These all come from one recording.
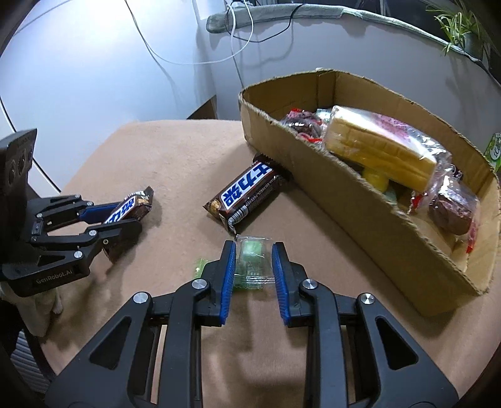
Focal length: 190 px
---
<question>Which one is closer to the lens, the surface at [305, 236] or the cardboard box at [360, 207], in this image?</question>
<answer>cardboard box at [360, 207]</answer>
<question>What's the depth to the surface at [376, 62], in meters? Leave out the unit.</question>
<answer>0.350</answer>
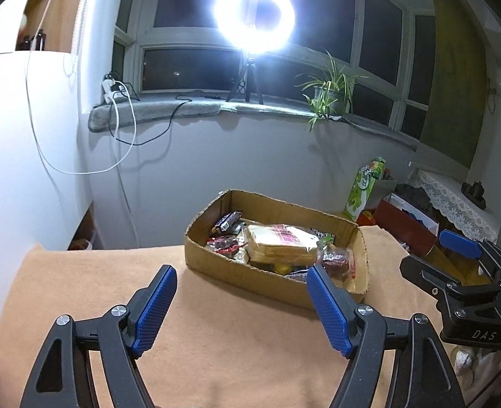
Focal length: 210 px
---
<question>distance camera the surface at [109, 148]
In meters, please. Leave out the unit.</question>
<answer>0.548</answer>
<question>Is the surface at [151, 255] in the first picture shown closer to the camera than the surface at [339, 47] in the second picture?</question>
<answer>yes</answer>
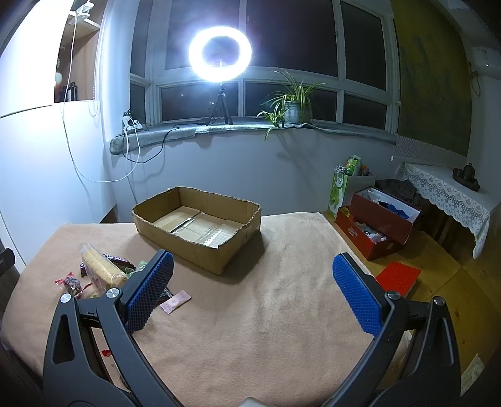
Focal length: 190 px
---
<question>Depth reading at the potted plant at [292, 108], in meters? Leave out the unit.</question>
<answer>0.738</answer>
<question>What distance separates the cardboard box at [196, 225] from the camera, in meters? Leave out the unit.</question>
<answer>0.434</answer>
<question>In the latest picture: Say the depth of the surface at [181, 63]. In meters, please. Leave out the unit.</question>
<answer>1.175</answer>
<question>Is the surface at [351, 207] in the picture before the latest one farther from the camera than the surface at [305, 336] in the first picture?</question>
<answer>yes</answer>
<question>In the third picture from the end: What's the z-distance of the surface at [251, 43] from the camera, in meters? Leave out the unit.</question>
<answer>0.461</answer>
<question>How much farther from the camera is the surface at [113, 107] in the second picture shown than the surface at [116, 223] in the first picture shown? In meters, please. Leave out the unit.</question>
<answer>0.358</answer>
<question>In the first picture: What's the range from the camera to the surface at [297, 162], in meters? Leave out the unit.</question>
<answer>0.135</answer>
